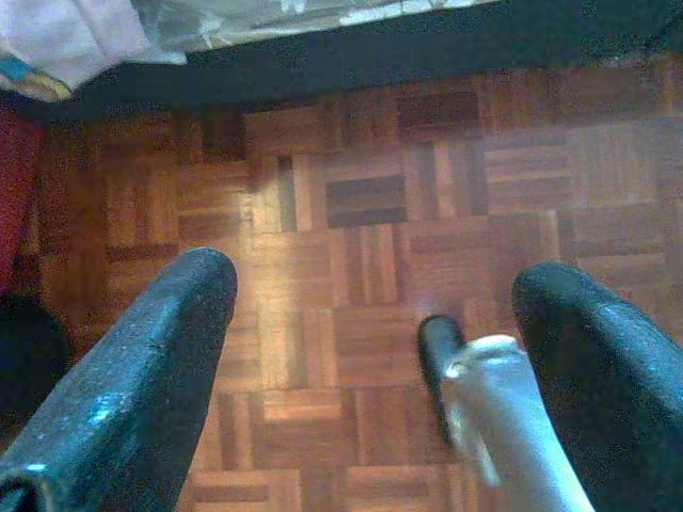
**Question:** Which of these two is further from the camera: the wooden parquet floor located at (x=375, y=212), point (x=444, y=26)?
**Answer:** Looking at the wooden parquet floor located at (x=375, y=212) and point (x=444, y=26), the one further back is the wooden parquet floor located at (x=375, y=212).

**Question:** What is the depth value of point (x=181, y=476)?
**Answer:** In this image, the depth of point (x=181, y=476) is roughly 7.1cm.

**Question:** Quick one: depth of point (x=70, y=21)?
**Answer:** The camera sees point (x=70, y=21) at a depth of 37.1cm.

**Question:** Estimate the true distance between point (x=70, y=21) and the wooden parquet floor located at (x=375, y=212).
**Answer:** The real-world distance between point (x=70, y=21) and the wooden parquet floor located at (x=375, y=212) is approximately 43.5cm.

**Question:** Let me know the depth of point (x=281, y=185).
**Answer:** The range from the camera to point (x=281, y=185) is 68.5cm.

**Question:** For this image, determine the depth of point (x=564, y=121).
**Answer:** The range from the camera to point (x=564, y=121) is 64.4cm.

